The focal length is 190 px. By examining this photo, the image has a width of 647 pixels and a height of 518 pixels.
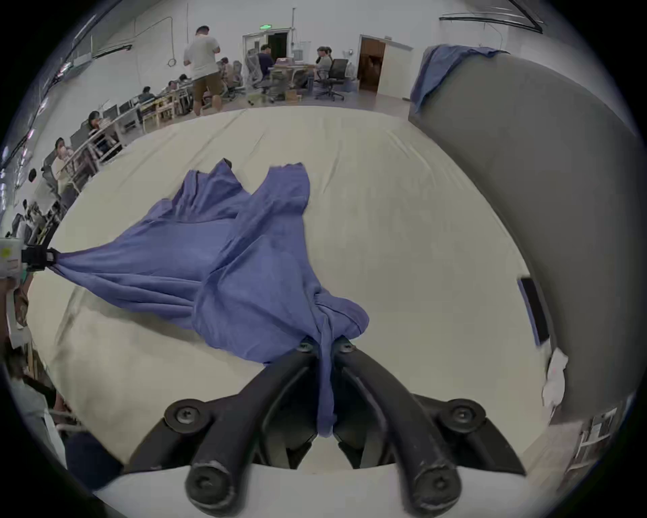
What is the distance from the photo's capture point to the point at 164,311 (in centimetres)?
19.8

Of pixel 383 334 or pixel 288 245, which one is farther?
pixel 288 245

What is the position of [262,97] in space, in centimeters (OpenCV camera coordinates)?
(-124.5, -331.6, 287.8)

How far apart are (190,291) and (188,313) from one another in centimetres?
2.9

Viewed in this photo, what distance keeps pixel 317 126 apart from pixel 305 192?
448 millimetres

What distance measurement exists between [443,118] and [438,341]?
839 millimetres

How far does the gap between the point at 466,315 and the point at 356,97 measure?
5.325 meters

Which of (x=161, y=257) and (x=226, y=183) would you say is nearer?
(x=161, y=257)

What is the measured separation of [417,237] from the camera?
32.3cm

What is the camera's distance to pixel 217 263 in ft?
0.779

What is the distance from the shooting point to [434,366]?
0.656 feet

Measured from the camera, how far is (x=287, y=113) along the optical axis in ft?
2.411

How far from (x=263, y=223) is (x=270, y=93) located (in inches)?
161.93

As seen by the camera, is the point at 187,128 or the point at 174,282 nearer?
the point at 174,282

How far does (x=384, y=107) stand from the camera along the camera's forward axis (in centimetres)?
330.9

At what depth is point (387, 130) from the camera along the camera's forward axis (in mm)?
671

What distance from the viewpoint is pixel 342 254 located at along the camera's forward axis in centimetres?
29.2

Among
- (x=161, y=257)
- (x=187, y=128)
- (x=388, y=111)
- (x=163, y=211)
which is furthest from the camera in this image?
(x=388, y=111)

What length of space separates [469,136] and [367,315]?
2.280 ft

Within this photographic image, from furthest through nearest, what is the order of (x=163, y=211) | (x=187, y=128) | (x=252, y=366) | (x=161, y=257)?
1. (x=187, y=128)
2. (x=163, y=211)
3. (x=161, y=257)
4. (x=252, y=366)

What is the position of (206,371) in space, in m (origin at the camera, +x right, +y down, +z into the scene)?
(-0.147, 0.140, 0.184)

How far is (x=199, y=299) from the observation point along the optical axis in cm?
20.8

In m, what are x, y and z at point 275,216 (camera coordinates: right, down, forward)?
(-0.081, -0.073, 0.312)
